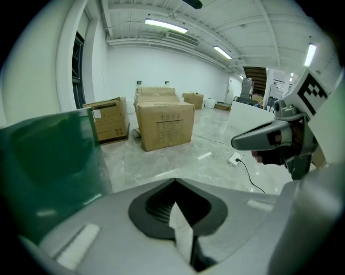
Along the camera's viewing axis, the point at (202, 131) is 4.2 ft out.
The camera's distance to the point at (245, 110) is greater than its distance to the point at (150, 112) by 2.0 ft.
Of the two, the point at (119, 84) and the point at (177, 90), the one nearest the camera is the point at (119, 84).
